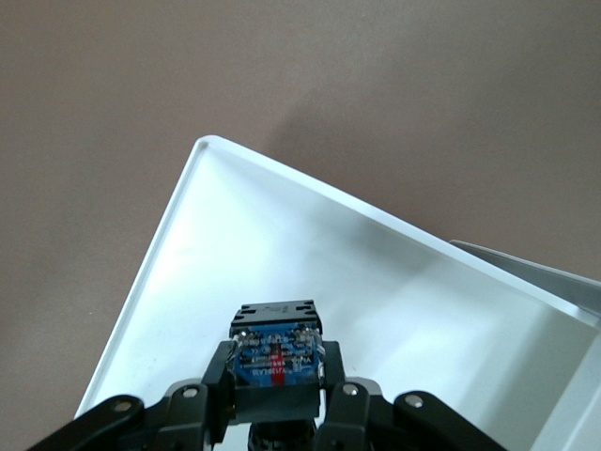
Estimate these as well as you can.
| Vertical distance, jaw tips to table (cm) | 12.8 |
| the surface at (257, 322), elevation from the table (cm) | 14.8 |
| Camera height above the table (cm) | 28.4 |
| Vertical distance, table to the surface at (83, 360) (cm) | 0.0 |
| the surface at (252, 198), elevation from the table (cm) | 7.2 |
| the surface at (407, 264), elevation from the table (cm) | 7.2 |
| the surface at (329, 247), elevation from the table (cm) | 6.4 |
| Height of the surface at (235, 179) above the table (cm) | 7.6 |
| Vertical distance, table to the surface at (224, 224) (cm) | 7.2 |
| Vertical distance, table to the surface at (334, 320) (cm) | 6.6 |
